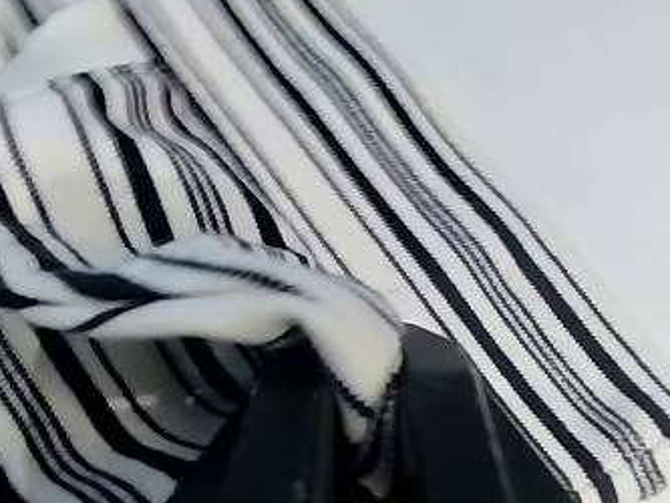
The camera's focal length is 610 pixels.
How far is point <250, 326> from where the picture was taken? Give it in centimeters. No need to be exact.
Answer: About 8 cm.
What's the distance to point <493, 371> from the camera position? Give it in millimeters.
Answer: Its depth is about 122 mm.
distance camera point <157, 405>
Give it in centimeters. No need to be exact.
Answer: That's 10 cm.
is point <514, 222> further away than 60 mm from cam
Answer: Yes
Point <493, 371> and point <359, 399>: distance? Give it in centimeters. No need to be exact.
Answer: About 6 cm apart.
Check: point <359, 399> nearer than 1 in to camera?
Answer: No
